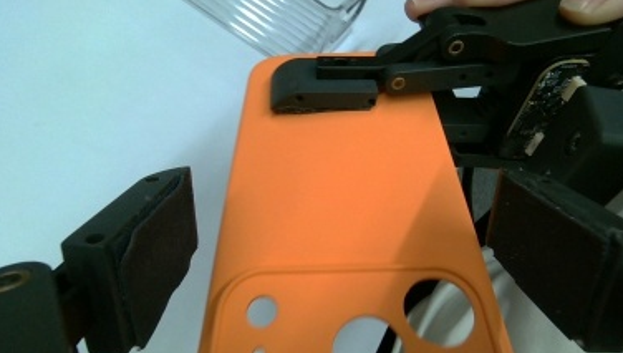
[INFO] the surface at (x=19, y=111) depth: 234 millimetres.
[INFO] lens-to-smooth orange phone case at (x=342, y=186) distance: 110 millimetres.
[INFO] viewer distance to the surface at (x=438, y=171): 113 millimetres.
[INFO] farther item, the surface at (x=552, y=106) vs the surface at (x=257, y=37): The surface at (x=257, y=37).
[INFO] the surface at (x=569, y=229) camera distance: 68 millimetres.
